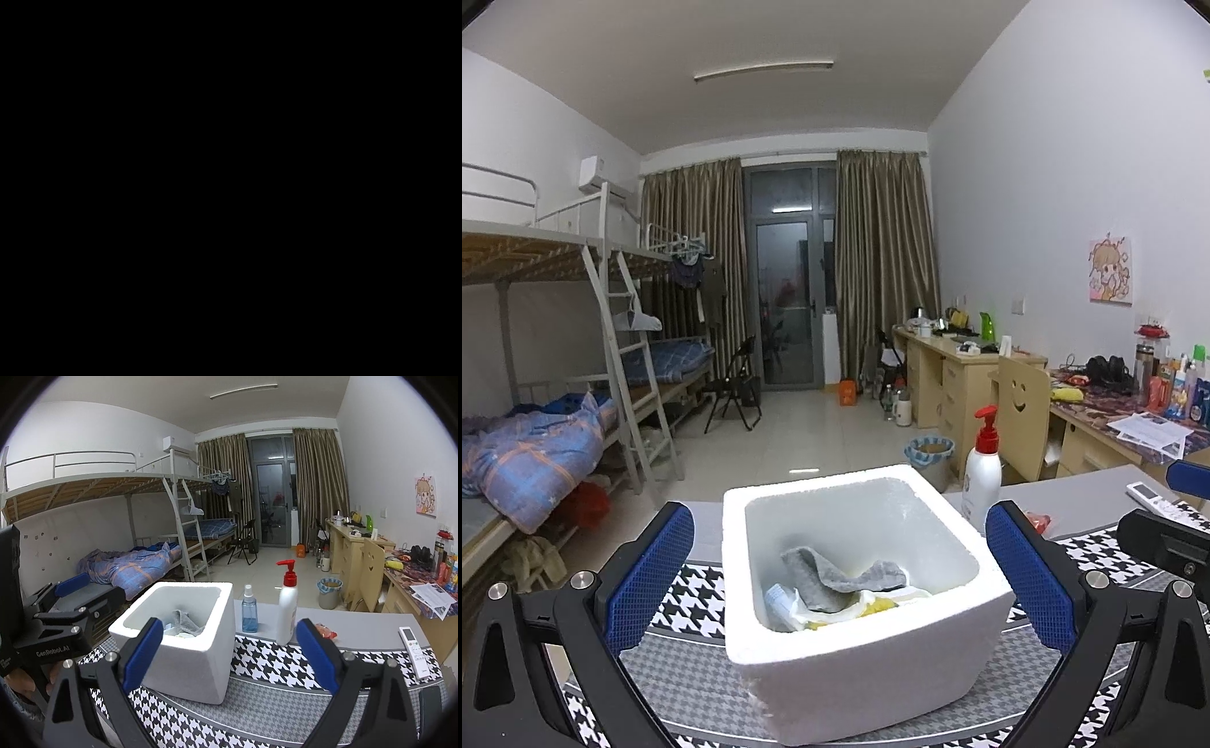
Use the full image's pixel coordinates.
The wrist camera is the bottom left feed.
Euclidean distance the houndstooth cloth at x=286, y=665 to point x=252, y=473 (meters) = 3.97
further back: the houndstooth cloth at x=286, y=665 or point x=313, y=468 = point x=313, y=468
point x=311, y=513 depth (from camera) (meters) = 3.21
farther from viewpoint point x=314, y=601 vs point x=298, y=523 = point x=298, y=523
Euclidean point x=311, y=513–point x=314, y=601 (meters) = 2.22
depth reading for point x=257, y=494 (meters) = 3.66
point x=252, y=473 distance from viewpoint (meters) = 3.47
point x=147, y=473 z distance from camera (meters) = 1.44
